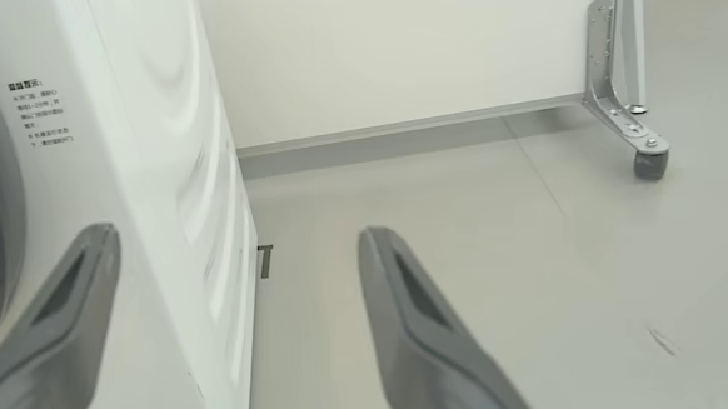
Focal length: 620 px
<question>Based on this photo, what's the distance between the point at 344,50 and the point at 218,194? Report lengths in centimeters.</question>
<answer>41.2 centimeters</answer>
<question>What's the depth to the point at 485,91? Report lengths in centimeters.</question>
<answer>109.6 centimeters</answer>
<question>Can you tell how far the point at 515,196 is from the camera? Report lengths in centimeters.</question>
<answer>103.7 centimeters</answer>
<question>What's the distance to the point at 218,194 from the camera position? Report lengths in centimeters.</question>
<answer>70.1 centimeters</answer>
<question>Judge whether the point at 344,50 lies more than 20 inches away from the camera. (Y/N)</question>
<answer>Y</answer>
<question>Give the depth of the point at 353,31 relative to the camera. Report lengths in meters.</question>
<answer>1.001 meters</answer>
